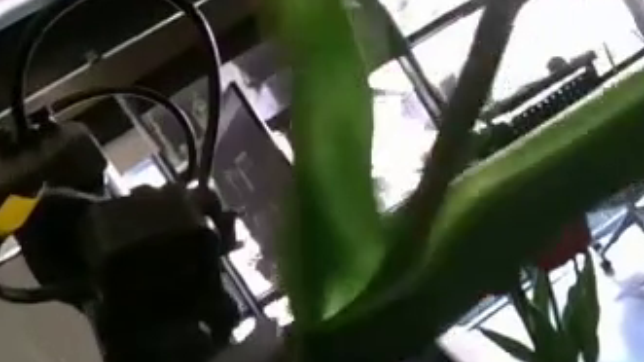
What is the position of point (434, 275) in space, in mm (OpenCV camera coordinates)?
(16, 13, 87)

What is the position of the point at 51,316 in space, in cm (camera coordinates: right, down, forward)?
(-130.0, 64.8, 294.5)

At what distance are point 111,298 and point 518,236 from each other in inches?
7.96

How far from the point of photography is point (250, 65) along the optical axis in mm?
3545

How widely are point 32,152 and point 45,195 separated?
32mm

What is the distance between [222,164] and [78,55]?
2434 millimetres

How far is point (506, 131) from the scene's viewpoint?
2.30 m

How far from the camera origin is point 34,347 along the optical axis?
2.90 meters

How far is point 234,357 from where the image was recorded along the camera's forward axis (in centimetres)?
8.4

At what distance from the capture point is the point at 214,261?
0.26m

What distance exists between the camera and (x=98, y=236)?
0.808ft

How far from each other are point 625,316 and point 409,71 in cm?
179.0

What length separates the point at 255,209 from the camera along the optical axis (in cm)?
130.4

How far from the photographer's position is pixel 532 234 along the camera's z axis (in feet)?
0.28

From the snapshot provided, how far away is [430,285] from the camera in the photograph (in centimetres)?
8.7

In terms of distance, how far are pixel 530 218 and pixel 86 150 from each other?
10.47 inches

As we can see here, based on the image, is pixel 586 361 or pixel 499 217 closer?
pixel 499 217

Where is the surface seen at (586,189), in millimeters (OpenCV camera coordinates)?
(34, 1, 83)

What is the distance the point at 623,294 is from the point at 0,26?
338.6cm
